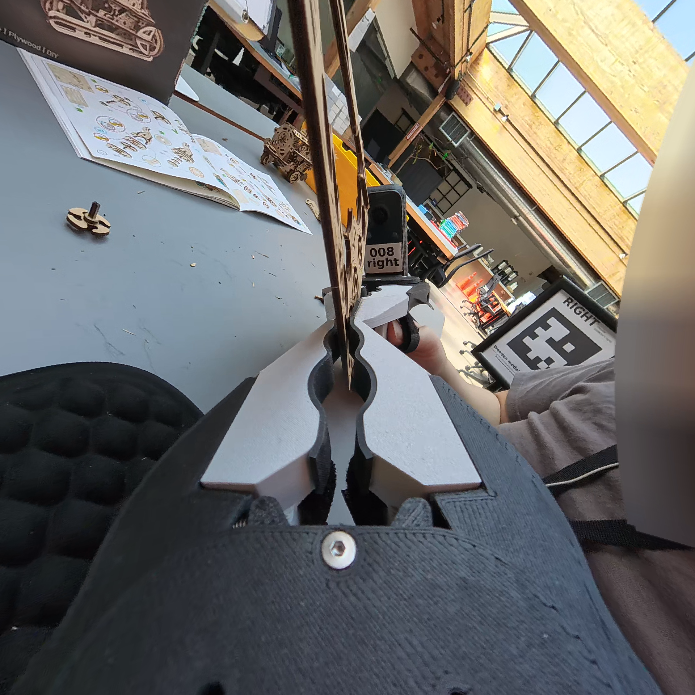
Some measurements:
Prompt: Tell me the distance between point (x=183, y=73) and the half-built model located at (x=288, y=153). [inches]
Response: It's about 9.6 inches.

Prompt: What's the length of the vector from point (x=269, y=342) to the bench located at (x=169, y=300), in inches?
Response: I'd say 3.1 inches.

Prompt: From point (x=264, y=226), how far is the open booklet located at (x=158, y=146), in inches?
Response: That's roughly 5.0 inches.

Prompt: depth of the bench located at (x=169, y=300)
[inches]
Response: 7.9 inches or so.

